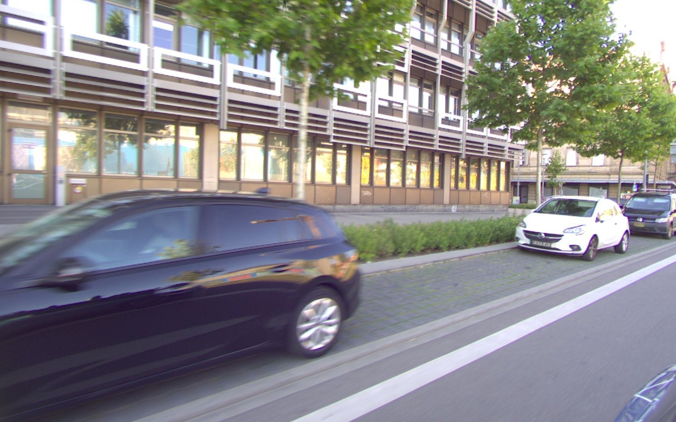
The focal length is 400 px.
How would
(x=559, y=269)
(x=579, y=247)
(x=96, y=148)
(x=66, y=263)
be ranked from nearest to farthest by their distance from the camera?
(x=66, y=263) < (x=559, y=269) < (x=579, y=247) < (x=96, y=148)

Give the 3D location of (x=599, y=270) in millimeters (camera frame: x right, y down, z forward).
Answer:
(5312, 1166, 8423)

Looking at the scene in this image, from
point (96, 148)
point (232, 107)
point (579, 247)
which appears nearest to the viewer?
point (579, 247)

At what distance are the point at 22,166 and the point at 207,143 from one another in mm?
5757

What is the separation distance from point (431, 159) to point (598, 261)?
1559 cm

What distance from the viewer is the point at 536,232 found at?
9834 mm

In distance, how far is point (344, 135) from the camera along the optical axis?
17.9 m

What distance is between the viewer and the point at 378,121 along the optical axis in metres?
19.3

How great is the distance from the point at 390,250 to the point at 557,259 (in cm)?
395

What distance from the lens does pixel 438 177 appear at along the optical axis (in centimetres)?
2470

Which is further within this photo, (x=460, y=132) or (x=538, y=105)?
(x=460, y=132)

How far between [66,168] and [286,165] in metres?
8.32

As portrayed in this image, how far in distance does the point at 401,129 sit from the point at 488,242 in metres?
10.6

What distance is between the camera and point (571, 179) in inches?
1976

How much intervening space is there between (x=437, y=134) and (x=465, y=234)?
13.1 m

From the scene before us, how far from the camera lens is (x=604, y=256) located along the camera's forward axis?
10178mm

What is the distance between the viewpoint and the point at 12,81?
10.5 m

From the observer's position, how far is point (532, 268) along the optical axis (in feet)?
26.4

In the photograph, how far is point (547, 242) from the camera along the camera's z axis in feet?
31.6

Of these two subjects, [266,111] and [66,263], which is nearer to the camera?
[66,263]

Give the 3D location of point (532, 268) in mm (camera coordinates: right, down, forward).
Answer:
(3850, 1084, 8172)

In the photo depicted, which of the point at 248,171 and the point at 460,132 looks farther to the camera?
the point at 460,132

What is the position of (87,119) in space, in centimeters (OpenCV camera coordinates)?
(-966, -338, 1507)
